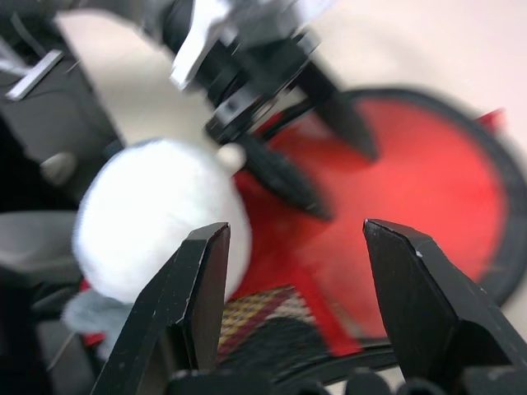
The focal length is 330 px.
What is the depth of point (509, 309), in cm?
16.4
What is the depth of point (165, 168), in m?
0.14
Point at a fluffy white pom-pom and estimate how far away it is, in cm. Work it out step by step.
Position in the image: (161, 189)
Edge pixels: (76, 223), (246, 217)
Span in pixels = √((246 - 76)² + (223 - 217)²) = 170 px
Real span ≈ 7.2 cm
Distance = focal length × real span / span in pixels = 330 × 7.2 / 170 = 14.0 cm
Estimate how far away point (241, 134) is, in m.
0.18
